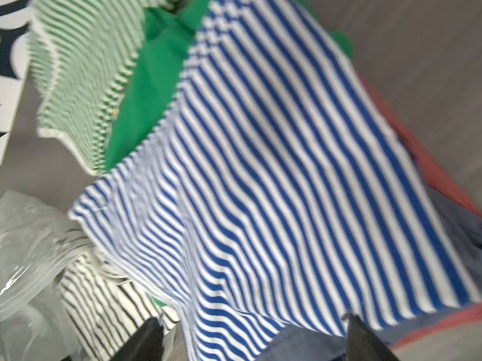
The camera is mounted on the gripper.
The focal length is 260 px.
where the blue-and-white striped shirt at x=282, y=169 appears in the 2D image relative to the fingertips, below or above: above
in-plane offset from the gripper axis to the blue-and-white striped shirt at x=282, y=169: 10 mm right and 22 mm up
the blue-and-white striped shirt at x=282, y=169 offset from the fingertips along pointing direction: 84 mm
